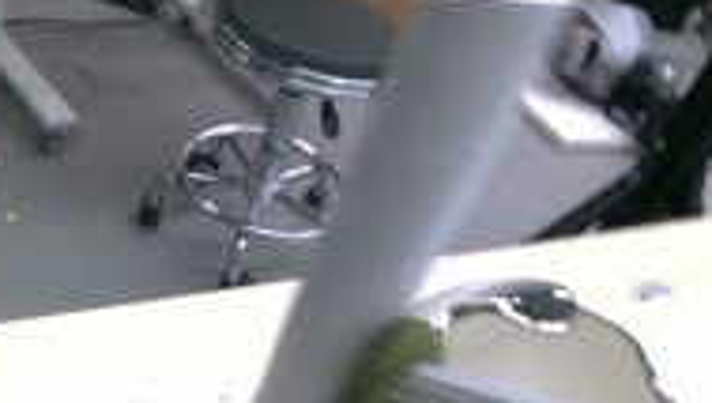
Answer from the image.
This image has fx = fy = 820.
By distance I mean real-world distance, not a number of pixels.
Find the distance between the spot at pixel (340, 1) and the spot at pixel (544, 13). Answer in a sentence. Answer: The straight-line distance between the spot at pixel (340, 1) and the spot at pixel (544, 13) is 1328 millimeters.
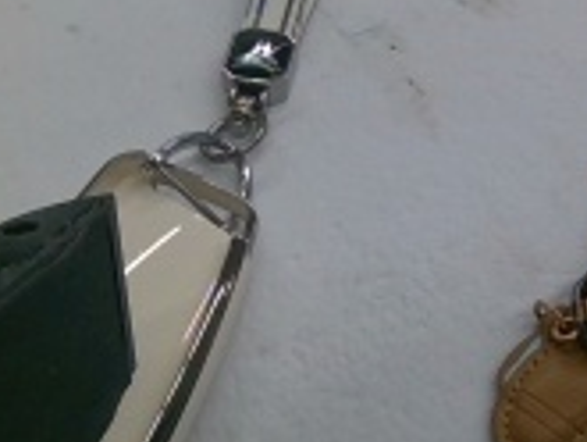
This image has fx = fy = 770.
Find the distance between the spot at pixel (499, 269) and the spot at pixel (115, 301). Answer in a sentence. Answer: The straight-line distance between the spot at pixel (499, 269) and the spot at pixel (115, 301) is 96 millimeters.
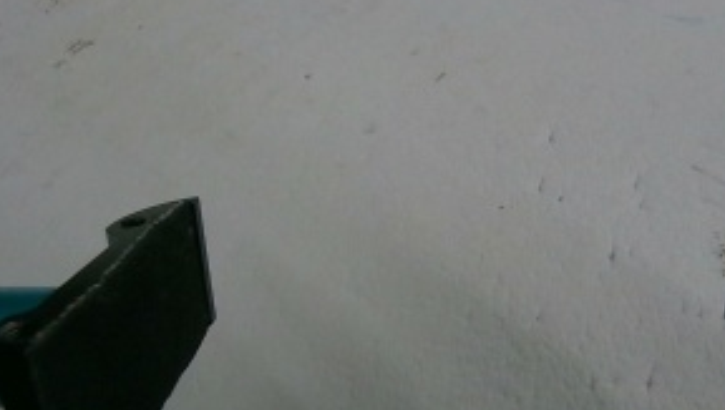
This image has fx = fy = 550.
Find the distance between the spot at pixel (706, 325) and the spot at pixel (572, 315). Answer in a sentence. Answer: The straight-line distance between the spot at pixel (706, 325) and the spot at pixel (572, 315) is 33 millimeters.
